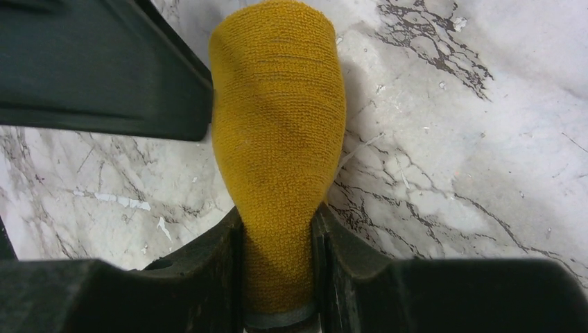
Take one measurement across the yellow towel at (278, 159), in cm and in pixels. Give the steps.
True size ≈ 5.0 cm
Edge pixels: (218, 161), (338, 158)
Apparent size = √((338 - 218)² + (161 - 158)²) = 120 px
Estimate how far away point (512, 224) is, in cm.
13.2
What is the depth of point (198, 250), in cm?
8.4
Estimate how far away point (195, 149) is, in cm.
20.1
